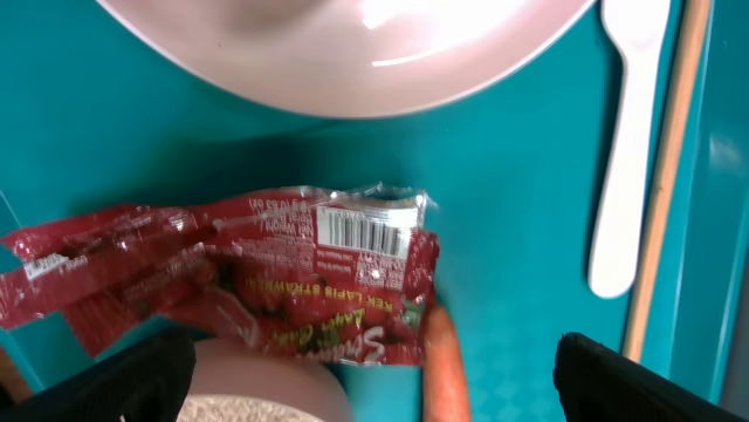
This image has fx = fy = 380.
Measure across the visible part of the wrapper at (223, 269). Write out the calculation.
Actual span ≈ 13.0 cm
Edges: (24, 263), (433, 276)
Apparent span = √((433 - 24)² + (276 - 263)²) = 409 px
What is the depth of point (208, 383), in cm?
12.4
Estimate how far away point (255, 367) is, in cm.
13.6
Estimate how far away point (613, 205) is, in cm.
15.6
